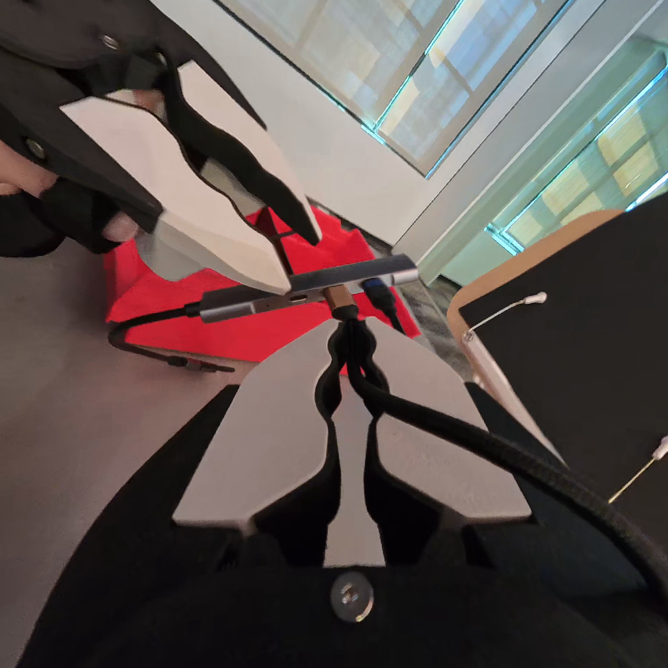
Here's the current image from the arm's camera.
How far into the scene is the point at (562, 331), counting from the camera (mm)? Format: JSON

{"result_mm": 359}

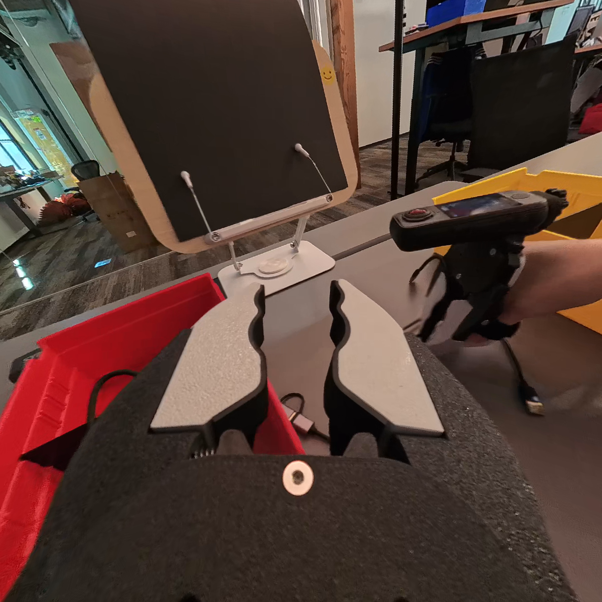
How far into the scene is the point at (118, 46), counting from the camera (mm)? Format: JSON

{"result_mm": 309}

